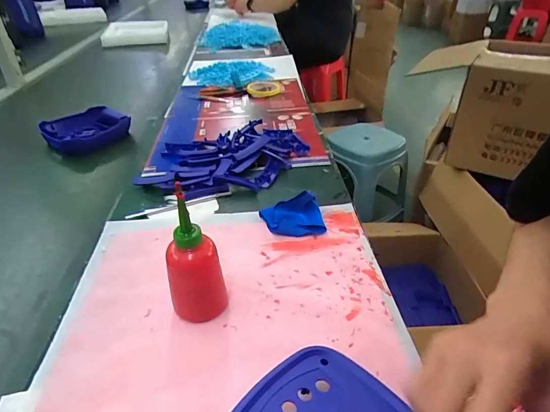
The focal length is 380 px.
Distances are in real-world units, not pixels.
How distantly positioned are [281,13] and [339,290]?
2619mm

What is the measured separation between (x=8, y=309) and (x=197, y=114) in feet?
2.224

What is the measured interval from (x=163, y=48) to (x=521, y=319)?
1.941 meters

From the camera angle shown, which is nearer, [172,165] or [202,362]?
[202,362]

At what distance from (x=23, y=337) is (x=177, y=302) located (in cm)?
19.7

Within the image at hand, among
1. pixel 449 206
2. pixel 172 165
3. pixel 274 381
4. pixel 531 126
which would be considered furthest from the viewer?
pixel 449 206

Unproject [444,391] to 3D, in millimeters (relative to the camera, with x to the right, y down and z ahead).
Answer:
(107, 117, 238)

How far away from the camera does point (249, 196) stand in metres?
0.680

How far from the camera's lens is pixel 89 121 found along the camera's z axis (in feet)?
2.999

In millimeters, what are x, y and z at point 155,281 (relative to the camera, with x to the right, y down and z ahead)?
(-161, 101, 507)

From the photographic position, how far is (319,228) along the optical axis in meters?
0.582

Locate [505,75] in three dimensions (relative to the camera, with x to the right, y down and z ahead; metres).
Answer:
(0.657, -0.372, 1.075)

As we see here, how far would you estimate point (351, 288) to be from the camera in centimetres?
48.5

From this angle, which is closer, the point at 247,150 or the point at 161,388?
the point at 161,388

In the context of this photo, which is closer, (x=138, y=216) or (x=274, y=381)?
(x=274, y=381)

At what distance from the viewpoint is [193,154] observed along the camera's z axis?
0.777 meters

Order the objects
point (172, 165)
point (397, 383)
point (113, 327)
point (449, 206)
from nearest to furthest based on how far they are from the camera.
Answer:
point (397, 383)
point (113, 327)
point (172, 165)
point (449, 206)

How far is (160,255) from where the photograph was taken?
538mm

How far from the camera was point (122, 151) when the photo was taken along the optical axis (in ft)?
2.906

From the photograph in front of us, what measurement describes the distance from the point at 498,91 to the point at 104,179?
1.091 m

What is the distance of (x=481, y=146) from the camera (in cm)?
118.0

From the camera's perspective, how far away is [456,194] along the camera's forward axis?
1464 millimetres

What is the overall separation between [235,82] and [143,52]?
810 mm
